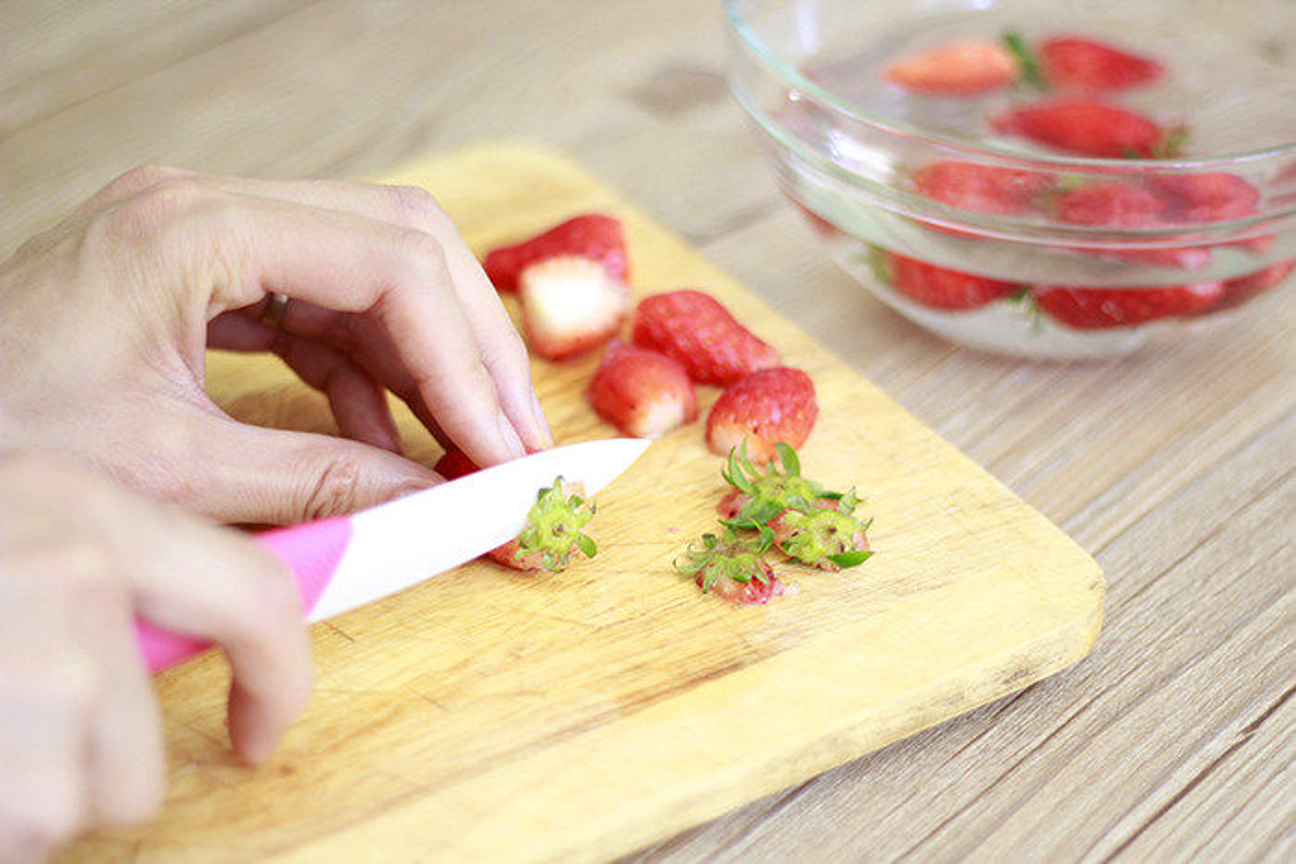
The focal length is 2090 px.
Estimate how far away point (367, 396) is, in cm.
56.6
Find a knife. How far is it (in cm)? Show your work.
Location: (413, 535)
Opposite edges: (143, 646), (647, 443)
Span in pixels = √((647 − 143)² + (646 − 443)²) = 543 px
Real span ≈ 12.7 cm
Distance from the camera = focal length × real span / span in pixels = 2090 × 12.7 / 543 = 48.9 cm
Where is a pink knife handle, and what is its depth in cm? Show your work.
Location: (295, 554)
Opposite edges: (145, 659), (350, 526)
Span in pixels = √((350 − 145)² + (659 − 526)²) = 244 px
Real span ≈ 5.4 cm
Distance from the camera = focal length × real span / span in pixels = 2090 × 5.4 / 244 = 46.3 cm
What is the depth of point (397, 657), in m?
0.502
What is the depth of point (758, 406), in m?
0.562
